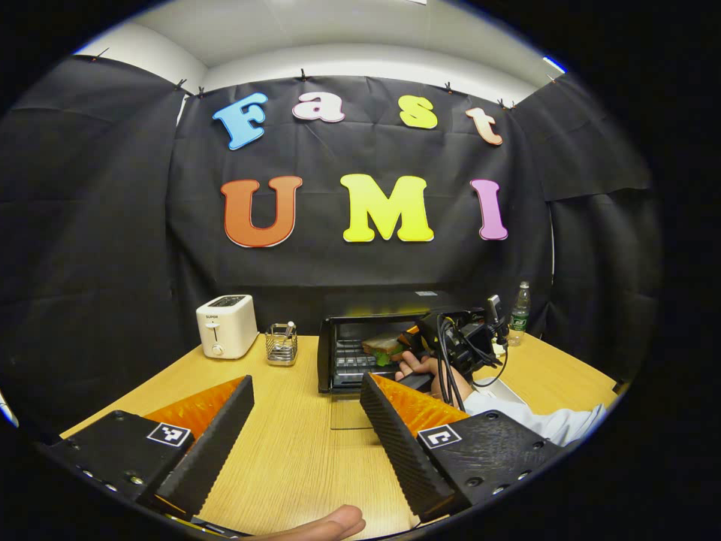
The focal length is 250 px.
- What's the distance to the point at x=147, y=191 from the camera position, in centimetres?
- 54.2 cm
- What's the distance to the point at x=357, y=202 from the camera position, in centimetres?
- 82.0 cm
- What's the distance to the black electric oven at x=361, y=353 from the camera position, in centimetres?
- 52.2 cm
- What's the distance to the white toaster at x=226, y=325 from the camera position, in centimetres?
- 49.2 cm
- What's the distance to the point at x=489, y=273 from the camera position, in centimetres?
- 87.1 cm
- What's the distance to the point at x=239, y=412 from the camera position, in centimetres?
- 9.5 cm
